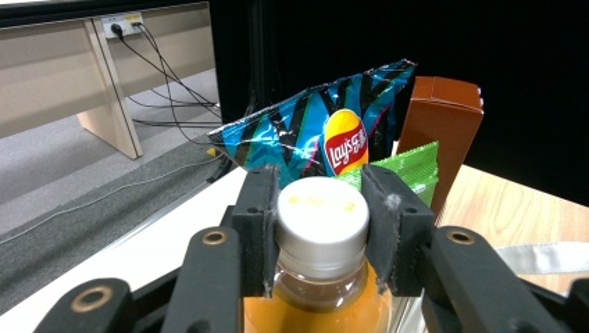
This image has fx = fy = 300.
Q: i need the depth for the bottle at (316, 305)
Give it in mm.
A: 89mm
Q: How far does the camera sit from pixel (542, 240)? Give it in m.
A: 0.362m
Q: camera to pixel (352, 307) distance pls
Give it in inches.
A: 3.5in
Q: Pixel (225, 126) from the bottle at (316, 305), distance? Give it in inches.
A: 5.3in
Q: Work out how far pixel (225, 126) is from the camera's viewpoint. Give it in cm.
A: 19.5cm
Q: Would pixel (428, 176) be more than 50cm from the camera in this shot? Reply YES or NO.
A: NO
